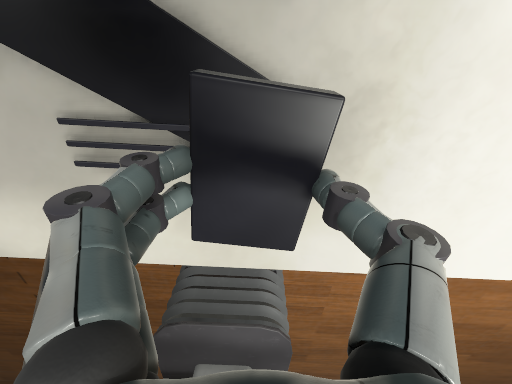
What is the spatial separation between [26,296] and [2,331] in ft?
2.548

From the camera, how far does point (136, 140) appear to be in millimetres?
368

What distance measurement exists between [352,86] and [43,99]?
46.6cm

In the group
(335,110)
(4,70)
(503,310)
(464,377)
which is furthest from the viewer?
(464,377)

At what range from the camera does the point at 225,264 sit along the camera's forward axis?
0.520m

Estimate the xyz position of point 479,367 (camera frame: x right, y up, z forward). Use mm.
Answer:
(2406, -1889, 2373)

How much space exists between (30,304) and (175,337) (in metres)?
2.346

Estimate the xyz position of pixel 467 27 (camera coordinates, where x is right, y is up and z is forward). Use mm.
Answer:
(273, 212, 285)

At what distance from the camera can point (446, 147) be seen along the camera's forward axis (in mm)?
367

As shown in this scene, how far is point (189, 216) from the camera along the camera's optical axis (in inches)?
17.65

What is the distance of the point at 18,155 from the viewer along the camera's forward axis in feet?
1.263

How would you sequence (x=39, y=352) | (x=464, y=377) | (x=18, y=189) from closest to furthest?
(x=39, y=352) < (x=18, y=189) < (x=464, y=377)

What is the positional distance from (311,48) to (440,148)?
272 mm

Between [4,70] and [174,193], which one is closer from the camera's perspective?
[174,193]

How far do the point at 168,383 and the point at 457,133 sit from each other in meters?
0.482

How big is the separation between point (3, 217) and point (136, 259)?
1.965 feet

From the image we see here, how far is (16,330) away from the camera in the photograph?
83.11 inches

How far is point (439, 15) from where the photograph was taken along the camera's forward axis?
0.279m

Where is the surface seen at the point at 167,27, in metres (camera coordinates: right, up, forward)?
(-0.111, 0.206, 0.276)

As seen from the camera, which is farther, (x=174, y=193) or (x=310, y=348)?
(x=310, y=348)

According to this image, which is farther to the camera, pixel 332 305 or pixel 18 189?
pixel 332 305

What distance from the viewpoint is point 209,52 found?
0.948ft

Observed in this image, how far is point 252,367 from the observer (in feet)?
1.773
